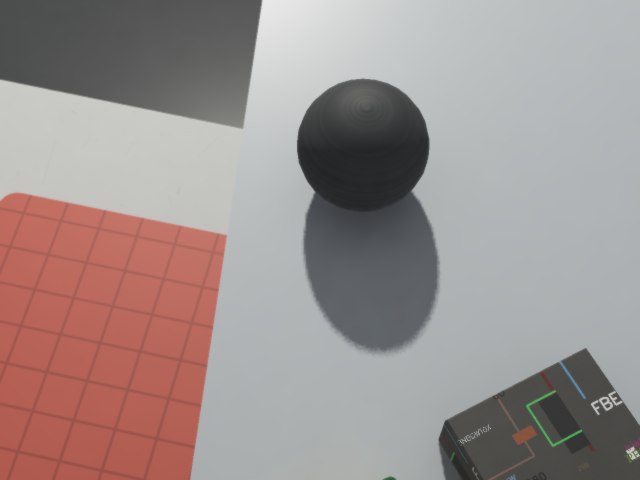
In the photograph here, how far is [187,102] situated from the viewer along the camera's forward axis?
178.8 centimetres

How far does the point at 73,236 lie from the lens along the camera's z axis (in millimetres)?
905

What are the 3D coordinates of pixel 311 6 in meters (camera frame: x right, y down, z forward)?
(-0.005, -0.135, 0.653)

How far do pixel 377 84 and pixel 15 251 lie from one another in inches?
17.61

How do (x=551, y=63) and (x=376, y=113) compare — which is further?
(x=551, y=63)

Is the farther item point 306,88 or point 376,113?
point 306,88

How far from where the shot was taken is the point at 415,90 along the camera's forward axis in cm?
62.6

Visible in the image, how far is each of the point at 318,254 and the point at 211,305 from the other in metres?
0.318

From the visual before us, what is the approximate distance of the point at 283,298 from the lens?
56.3cm

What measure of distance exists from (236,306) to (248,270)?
0.021 metres

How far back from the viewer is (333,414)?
21.05 inches

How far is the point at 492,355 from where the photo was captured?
1.807 ft

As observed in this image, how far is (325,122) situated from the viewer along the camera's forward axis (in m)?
0.542

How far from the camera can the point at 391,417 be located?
53.4 centimetres

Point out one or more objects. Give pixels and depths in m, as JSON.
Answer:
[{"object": "ball", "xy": [363, 145], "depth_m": 0.535}]

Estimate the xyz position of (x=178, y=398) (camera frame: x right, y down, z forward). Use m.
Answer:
(-0.106, 0.118, 0.842)

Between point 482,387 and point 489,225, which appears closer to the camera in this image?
point 482,387

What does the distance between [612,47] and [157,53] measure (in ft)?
4.200
